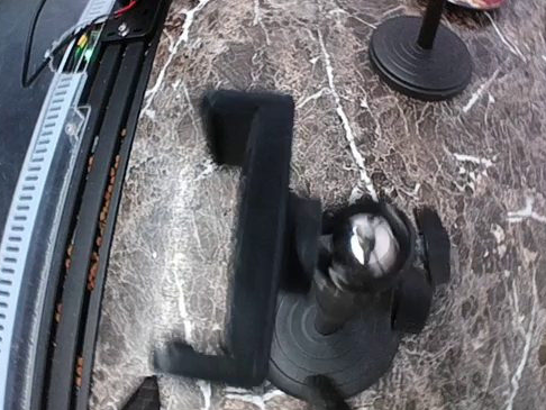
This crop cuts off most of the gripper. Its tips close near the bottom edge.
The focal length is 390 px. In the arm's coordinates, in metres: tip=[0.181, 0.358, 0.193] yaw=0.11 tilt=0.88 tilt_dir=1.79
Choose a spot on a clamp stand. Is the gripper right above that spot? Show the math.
Clamp stand: pixel (417, 54)
Spot straight below the gripper: (267, 375)
Offset right in the image ≈ 0.161 m
Offset up in the image ≈ 0.275 m
Image right, in the arm's axes = (cos(yaw), sin(yaw)) = (cos(0.11), sin(0.11)) = (0.994, 0.110)
Image up, in the arm's axes = (-sin(yaw), cos(yaw)) = (-0.110, 0.994)
Move = offset right × image right + offset up × image up = 0.161 × (0.994, 0.110) + 0.275 × (-0.110, 0.994) = (0.130, 0.291) m
Target = tip + move = (0.181, 0.358) + (0.130, 0.291) = (0.311, 0.649) m
Distance to move = √(0.130² + 0.291²) = 0.319 m
Lined up (within 0.02 m)? 0.319 ≥ 0.02, so no
